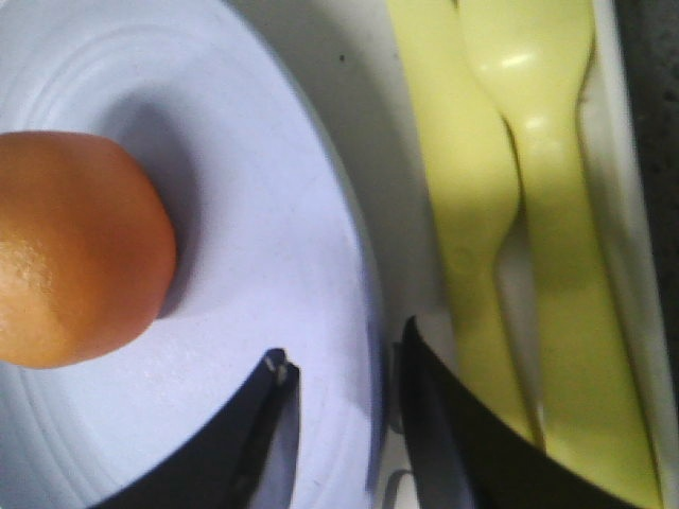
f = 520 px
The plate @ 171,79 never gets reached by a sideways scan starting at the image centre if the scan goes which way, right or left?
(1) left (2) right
(2)
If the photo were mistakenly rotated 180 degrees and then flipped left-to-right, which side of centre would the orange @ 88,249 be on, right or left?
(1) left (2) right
(1)
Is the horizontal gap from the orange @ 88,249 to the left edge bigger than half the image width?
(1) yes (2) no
(2)
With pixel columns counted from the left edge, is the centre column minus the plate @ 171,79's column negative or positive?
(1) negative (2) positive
(2)
